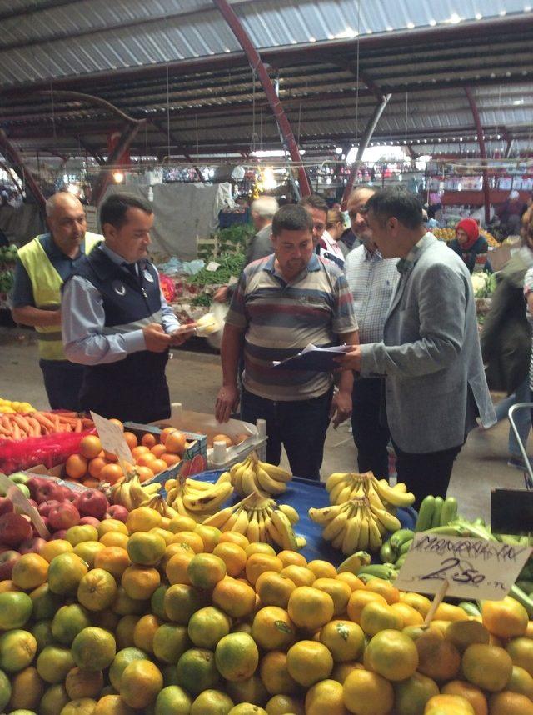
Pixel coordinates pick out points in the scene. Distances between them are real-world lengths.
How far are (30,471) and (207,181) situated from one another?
1047 centimetres

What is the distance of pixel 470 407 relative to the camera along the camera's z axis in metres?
2.47

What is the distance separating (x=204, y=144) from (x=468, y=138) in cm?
621

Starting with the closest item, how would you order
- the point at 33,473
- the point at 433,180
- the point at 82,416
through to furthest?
the point at 33,473, the point at 82,416, the point at 433,180

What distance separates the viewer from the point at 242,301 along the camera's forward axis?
9.50ft

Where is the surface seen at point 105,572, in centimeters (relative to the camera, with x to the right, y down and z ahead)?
(-33, 44, 123)

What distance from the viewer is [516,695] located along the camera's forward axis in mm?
1010

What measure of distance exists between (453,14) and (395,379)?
6.37 metres

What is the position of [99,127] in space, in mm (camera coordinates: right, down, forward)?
(-3621, -4975, 12977)

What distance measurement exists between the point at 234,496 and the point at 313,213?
7.43 ft

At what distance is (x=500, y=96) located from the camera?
10805 millimetres

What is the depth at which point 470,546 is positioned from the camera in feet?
3.55

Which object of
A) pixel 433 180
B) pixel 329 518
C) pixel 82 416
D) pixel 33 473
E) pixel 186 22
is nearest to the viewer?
pixel 329 518

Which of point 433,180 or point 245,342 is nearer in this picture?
point 245,342

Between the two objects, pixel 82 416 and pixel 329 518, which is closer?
pixel 329 518

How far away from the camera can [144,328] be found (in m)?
2.46

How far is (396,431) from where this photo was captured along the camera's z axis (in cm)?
246

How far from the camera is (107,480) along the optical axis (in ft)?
6.93

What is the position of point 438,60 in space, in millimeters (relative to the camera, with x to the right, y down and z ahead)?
(2261, -3903, 7867)

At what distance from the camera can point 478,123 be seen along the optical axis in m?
11.4

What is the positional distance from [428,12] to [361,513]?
7174 mm

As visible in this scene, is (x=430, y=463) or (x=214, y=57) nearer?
(x=430, y=463)

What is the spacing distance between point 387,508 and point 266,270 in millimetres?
1332
